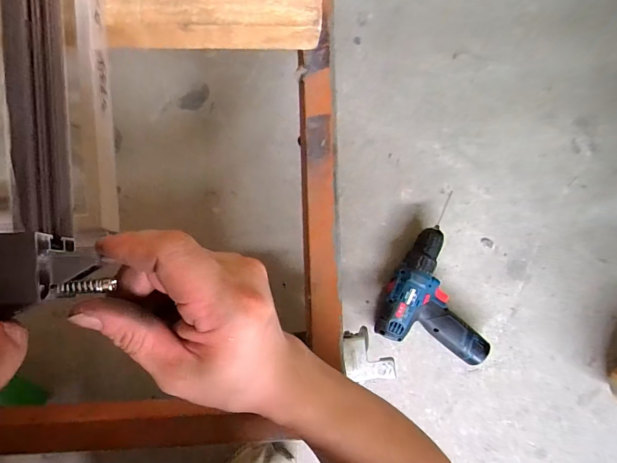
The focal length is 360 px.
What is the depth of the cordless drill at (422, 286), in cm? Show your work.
Endpoints: (422, 230), (476, 365)
Real span ~ 23.2 cm
Span in pixels = sqrt((476 - 422)**2 + (365 - 230)**2) = 145 px
Distance from the camera = focal length * real span / span in pixels = 360 * 23.2 / 145 = 57.6 cm
